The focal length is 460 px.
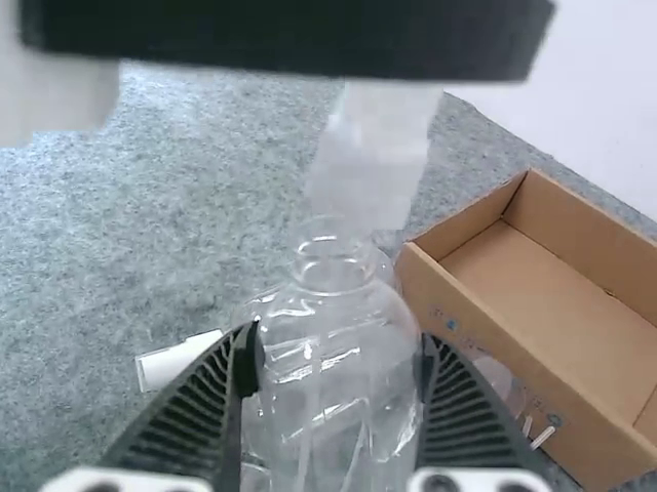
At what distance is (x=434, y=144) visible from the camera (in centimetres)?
44.3

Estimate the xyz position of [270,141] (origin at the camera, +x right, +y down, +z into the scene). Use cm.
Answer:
(-5.7, -8.9, 39.0)

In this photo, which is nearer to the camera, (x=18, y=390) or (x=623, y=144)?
(x=18, y=390)

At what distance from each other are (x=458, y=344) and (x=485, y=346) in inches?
0.79

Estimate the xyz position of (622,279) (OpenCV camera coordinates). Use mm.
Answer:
(201, 23, 328)

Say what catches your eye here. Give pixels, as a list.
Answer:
- bottle (335, 318)

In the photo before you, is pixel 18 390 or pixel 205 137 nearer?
pixel 18 390

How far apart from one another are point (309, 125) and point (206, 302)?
215 millimetres

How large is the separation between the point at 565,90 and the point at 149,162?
37.5 cm

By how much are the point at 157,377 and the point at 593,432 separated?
208mm

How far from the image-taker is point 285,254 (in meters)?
0.307

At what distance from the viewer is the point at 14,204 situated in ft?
0.948

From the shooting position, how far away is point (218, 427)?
9.0 cm

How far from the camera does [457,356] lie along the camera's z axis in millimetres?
116

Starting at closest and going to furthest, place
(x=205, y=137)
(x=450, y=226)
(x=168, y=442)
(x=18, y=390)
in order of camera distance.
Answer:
(x=168, y=442), (x=18, y=390), (x=450, y=226), (x=205, y=137)

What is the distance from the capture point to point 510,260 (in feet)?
1.112

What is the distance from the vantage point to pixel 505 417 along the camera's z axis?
0.299ft

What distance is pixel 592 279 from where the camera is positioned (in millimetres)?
342
